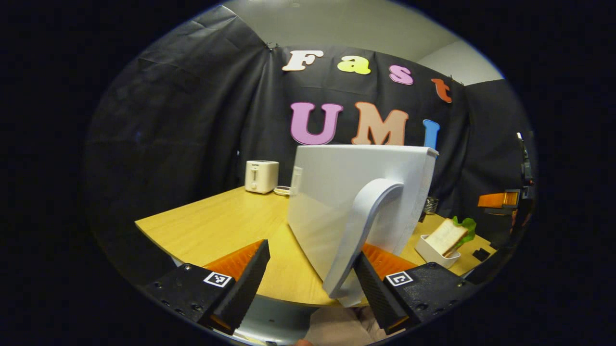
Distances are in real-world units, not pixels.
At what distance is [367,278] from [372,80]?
109.6 centimetres

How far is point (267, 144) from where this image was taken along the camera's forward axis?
92.4cm

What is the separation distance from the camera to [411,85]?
27.48 inches

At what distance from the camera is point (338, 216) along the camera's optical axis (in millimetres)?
177

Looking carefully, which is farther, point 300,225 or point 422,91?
point 422,91

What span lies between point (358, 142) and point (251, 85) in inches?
32.55

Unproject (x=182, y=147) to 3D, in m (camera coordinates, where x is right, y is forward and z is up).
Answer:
(-0.522, 0.478, 0.132)

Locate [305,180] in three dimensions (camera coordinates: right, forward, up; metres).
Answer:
(-0.002, 0.297, -0.012)

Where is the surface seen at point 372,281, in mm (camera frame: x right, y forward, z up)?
(43, 72, -79)

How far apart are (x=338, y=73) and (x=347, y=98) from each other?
0.826 feet

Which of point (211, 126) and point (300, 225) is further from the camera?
point (211, 126)

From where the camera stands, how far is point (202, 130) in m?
0.571

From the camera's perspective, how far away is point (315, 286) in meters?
0.181

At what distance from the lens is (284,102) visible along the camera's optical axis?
2.900 feet

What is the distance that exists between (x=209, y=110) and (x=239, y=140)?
33.2 cm

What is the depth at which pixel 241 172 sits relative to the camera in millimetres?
931

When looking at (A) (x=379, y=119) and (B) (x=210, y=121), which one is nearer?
(B) (x=210, y=121)

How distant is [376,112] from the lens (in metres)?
0.752

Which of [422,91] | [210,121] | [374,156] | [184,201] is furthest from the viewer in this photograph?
[422,91]

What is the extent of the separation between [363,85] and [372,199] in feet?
3.212

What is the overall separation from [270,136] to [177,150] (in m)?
0.571

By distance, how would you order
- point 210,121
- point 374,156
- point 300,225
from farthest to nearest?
1. point 210,121
2. point 300,225
3. point 374,156

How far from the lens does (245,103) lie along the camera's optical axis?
0.838 meters
